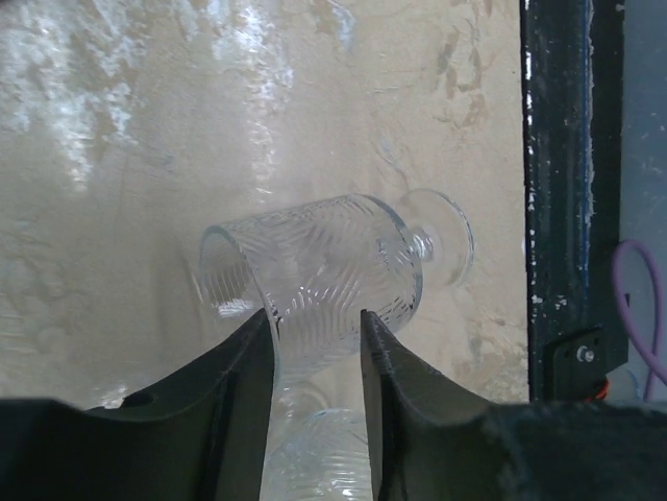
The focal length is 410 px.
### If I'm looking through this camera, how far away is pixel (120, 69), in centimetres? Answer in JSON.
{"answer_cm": 16.4}

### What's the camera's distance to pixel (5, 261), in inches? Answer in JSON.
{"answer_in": 6.0}

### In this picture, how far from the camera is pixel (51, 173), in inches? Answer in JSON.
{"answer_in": 6.2}

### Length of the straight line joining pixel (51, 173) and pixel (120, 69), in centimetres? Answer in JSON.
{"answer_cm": 5.0}

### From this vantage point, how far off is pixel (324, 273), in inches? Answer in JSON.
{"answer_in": 8.0}

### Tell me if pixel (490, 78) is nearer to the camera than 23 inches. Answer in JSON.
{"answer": true}

